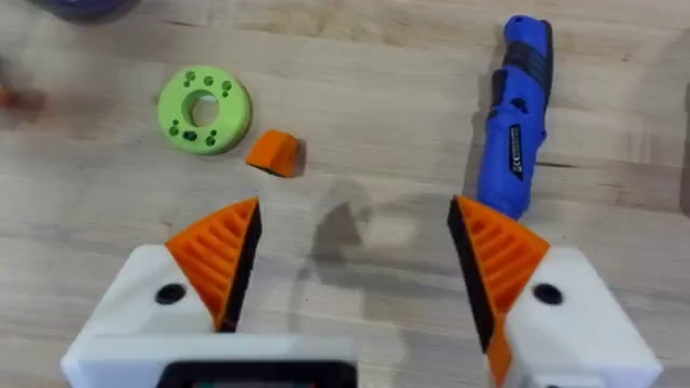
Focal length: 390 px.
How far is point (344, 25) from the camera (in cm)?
41.0
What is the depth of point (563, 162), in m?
0.39
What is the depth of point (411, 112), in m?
0.40
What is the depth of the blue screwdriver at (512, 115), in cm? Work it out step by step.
Actual span ≈ 4.8 cm
Endpoints: (490, 111), (543, 122)
Span in pixels = √((543 − 490)² + (122 − 111)²) = 54 px
Depth = focal length × actual span ÷ span in pixels = 390 × 4.8 ÷ 54 = 34.7 cm
